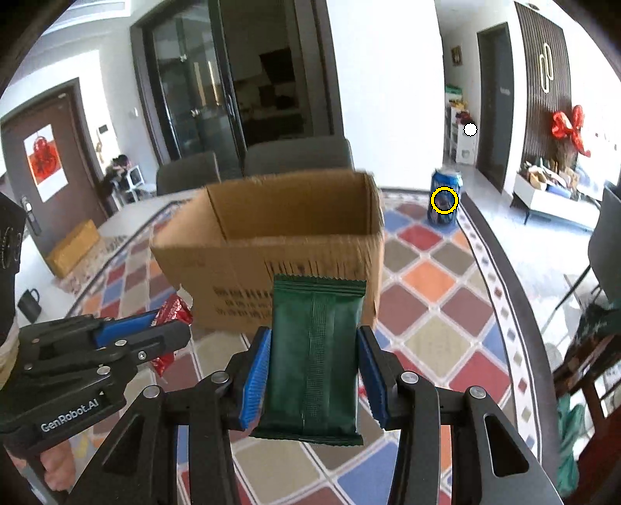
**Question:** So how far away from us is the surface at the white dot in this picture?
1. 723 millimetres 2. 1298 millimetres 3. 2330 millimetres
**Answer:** 3. 2330 millimetres

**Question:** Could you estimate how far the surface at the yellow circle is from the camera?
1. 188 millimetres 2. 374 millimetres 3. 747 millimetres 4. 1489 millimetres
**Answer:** 2. 374 millimetres

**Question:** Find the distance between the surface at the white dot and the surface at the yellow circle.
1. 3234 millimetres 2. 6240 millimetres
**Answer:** 1. 3234 millimetres

